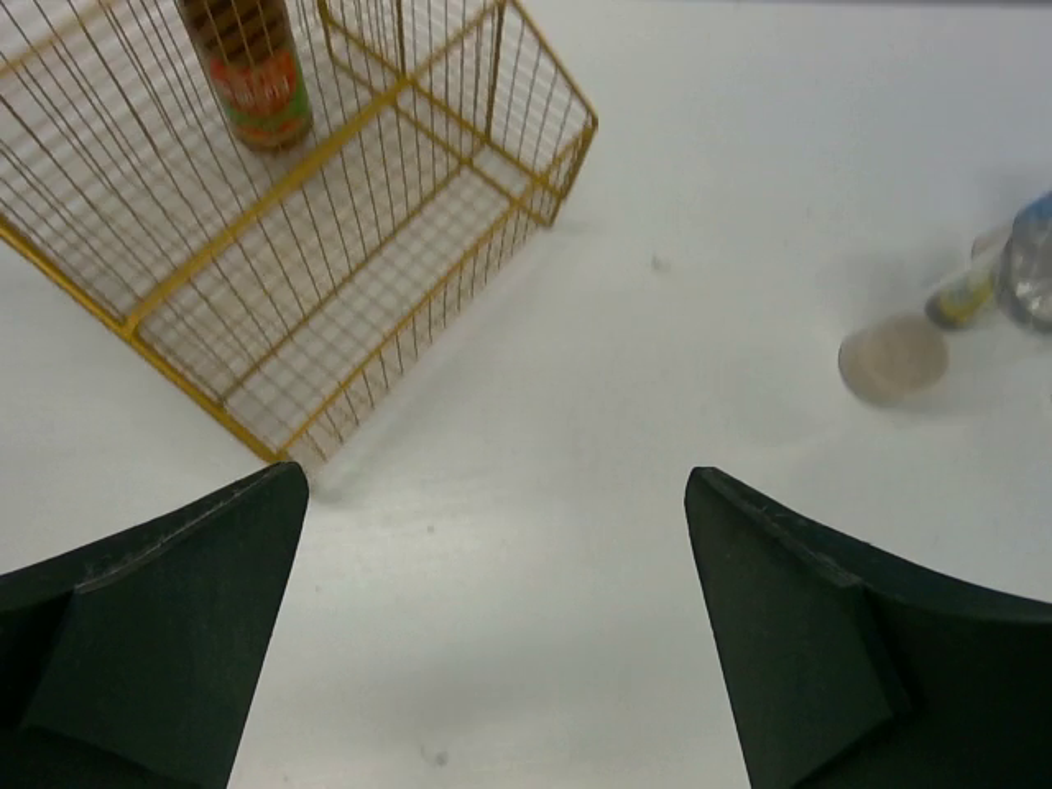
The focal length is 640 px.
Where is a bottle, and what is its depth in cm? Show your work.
Position in the image: (242, 36)
Edge pixels: (210, 81), (294, 51)
Apparent span = √((294 − 210)² + (81 − 51)²) = 89 px
Physical span ≈ 4.9 cm
Depth = focal length × physical span ÷ apparent span = 640 × 4.9 ÷ 89 = 35.2 cm
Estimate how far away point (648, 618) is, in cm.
40.2
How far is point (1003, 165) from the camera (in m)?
0.551
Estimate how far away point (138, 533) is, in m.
0.100
